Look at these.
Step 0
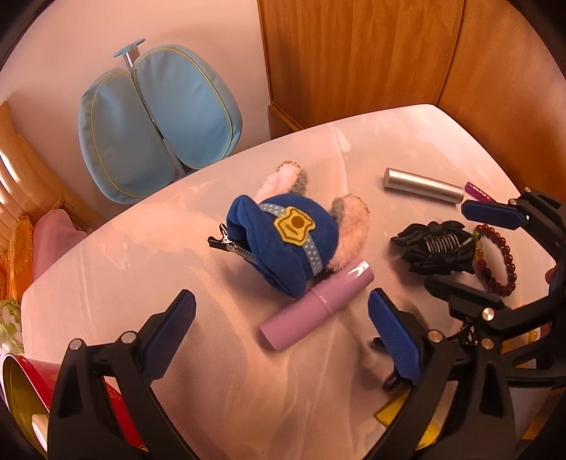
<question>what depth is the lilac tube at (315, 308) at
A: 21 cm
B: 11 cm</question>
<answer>B</answer>
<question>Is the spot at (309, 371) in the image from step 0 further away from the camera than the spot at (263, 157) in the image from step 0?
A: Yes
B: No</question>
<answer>B</answer>
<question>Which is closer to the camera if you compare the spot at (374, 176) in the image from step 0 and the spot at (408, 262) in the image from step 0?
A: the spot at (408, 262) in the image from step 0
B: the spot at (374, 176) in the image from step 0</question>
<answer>A</answer>
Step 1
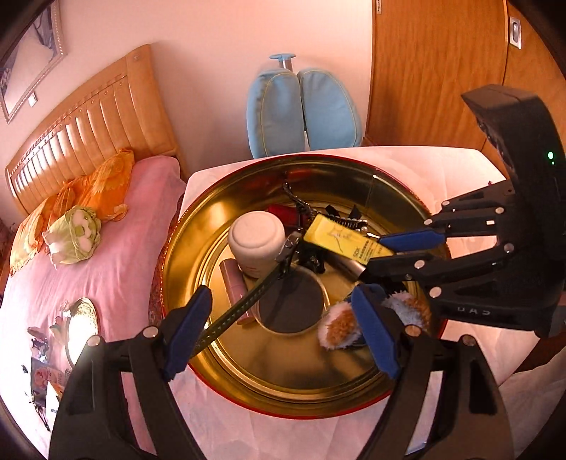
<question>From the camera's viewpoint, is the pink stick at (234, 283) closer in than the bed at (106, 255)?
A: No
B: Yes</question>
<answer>B</answer>
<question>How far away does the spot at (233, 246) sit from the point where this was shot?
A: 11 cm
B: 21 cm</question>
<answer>B</answer>
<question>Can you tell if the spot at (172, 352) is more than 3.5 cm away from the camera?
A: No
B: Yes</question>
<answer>B</answer>
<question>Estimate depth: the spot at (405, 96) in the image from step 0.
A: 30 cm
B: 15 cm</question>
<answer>A</answer>
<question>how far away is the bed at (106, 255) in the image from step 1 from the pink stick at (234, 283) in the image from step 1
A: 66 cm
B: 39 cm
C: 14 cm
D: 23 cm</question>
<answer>A</answer>
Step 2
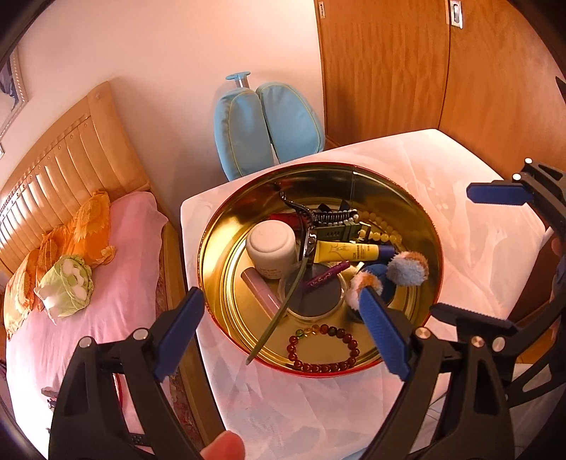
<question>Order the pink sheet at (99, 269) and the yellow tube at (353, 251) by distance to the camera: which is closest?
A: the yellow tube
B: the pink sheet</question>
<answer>A</answer>
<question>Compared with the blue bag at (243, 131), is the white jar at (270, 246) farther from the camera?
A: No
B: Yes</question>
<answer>A</answer>
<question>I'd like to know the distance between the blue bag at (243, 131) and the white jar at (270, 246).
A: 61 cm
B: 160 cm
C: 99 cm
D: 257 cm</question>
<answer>A</answer>
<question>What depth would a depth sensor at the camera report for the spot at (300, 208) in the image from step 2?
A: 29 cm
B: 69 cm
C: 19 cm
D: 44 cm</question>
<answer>A</answer>
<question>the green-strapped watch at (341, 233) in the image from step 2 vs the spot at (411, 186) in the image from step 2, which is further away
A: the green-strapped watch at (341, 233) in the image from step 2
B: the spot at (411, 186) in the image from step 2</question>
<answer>B</answer>
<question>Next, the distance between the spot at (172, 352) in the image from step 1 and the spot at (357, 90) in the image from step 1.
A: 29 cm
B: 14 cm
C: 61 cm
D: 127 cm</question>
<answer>D</answer>
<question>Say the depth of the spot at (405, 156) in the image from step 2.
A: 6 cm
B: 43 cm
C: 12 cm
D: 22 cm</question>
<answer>B</answer>
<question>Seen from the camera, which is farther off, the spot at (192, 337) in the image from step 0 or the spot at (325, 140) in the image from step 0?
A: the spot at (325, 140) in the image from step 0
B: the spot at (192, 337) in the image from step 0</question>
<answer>A</answer>
